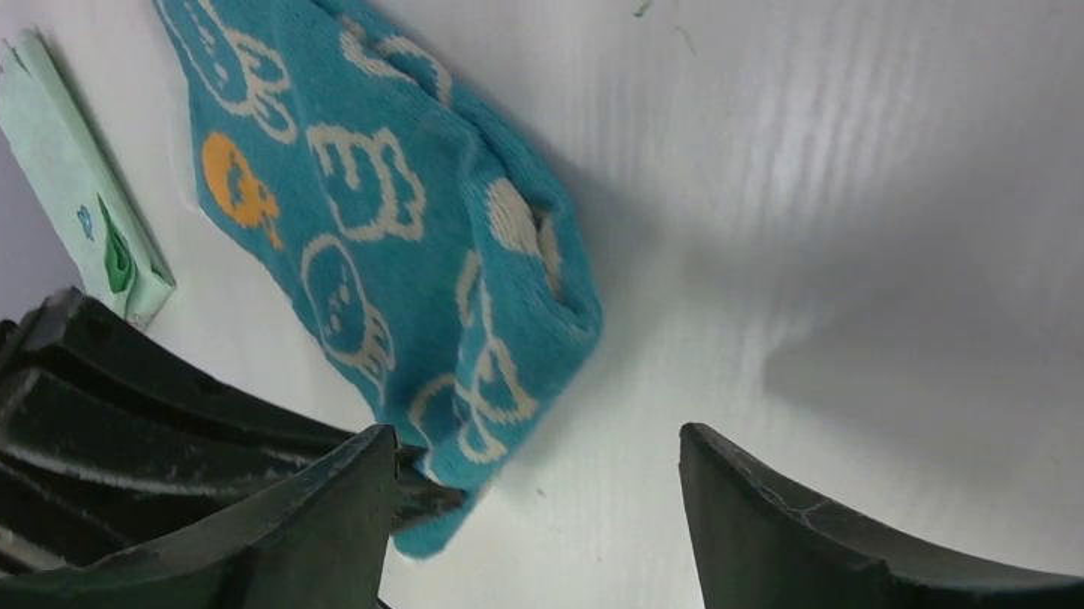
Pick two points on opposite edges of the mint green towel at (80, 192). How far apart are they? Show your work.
Physical size ≈ 20.7 cm
Opposite edges: (2, 44), (149, 322)
Size in the image = √((149 − 2)² + (322 − 44)²) = 314 px
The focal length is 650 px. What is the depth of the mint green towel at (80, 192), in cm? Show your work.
Distance = focal length × physical size ÷ size in the image = 650 × 20.7 ÷ 314 = 42.9 cm
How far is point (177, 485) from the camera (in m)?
0.166
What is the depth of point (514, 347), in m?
0.167
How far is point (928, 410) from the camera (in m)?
0.131
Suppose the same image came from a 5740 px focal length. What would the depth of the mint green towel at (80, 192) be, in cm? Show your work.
Distance = focal length × physical size ÷ size in the image = 5740 × 20.7 ÷ 314 = 378.4 cm
